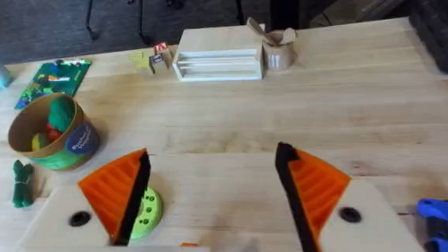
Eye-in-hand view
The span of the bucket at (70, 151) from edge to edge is 12 centimeters.
